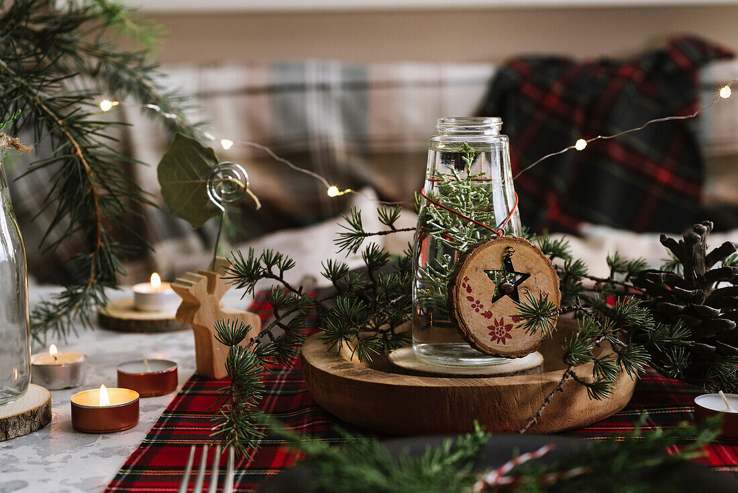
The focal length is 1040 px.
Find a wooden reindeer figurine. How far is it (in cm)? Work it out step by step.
Position in the image: (207, 314)
Opposite edges: (201, 271), (219, 377)
Apparent size = sqrt((219 - 201)^2 + (377 - 271)^2) = 108 px
Real size ≈ 7.7 cm
Depth = focal length * real size / apparent size = 1040 * 7.7 / 108 = 74.1 cm
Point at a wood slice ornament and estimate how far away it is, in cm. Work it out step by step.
Position in the image: (499, 294)
Opposite edges: (484, 352), (515, 236)
Apparent size = sqrt((515 - 484)^2 + (352 - 236)^2) = 120 px
Real size ≈ 7.3 cm
Depth = focal length * real size / apparent size = 1040 * 7.3 / 120 = 63.3 cm
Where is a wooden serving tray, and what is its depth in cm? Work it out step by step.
Position in the image: (455, 395)
Opposite edges: (310, 389), (628, 398)
Apparent size = sqrt((628 - 310)^2 + (398 - 389)^2) = 318 px
Real size ≈ 18.6 cm
Depth = focal length * real size / apparent size = 1040 * 18.6 / 318 = 60.8 cm
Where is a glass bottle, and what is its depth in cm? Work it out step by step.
Position in the image: (450, 234)
Opposite edges: (433, 361), (477, 119)
Apparent size = sqrt((477 - 433)^2 + (361 - 119)^2) = 246 px
Real size ≈ 15.6 cm
Depth = focal length * real size / apparent size = 1040 * 15.6 / 246 = 66.0 cm
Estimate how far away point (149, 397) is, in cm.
70.9
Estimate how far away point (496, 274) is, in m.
0.63
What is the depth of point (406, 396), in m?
0.60
